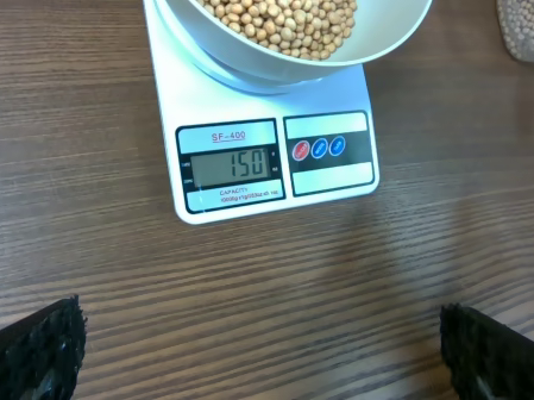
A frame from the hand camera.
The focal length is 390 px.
Input: Side of the bowl seen at (x=390, y=18) with respect to the end effector: left or right?
Output: right
Input: What's the approach-axis offset to the bowl seen at (x=390, y=18) from the fingertips?
Output: 0.182 m
Input: What's the distance to the scale seen at (x=271, y=167) from the camera position?
Output: 0.263 m
Input: Self-check: in my camera frame, up or down to aim at the bowl seen at (x=390, y=18)?
Output: up
